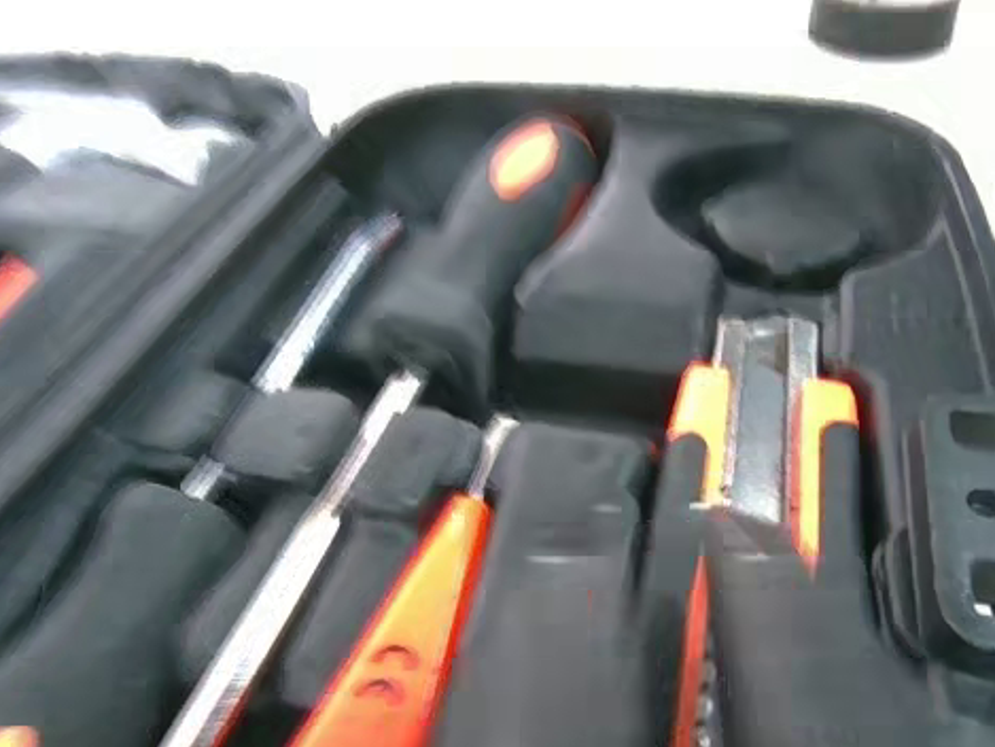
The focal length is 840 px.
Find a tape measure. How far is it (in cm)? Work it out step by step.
Location: (864, 15)
Opposite edges: (811, 18), (953, 18)
Span in the image = 953 − 811 = 142 px
Physical span ≈ 4.7 cm
Distance = focal length × physical span / span in the image = 840 × 4.7 / 142 = 27.8 cm
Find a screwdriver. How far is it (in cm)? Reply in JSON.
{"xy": [518, 196], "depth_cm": 17.2}
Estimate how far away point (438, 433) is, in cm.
13.3
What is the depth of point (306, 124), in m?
0.193
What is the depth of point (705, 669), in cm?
9.5
